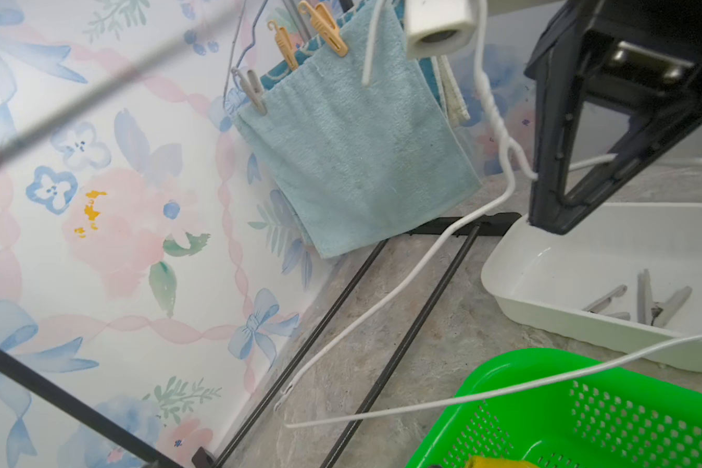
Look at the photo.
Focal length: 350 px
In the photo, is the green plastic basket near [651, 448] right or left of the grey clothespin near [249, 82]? right
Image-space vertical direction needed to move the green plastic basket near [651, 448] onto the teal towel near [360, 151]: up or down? up
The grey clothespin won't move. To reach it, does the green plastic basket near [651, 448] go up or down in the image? up
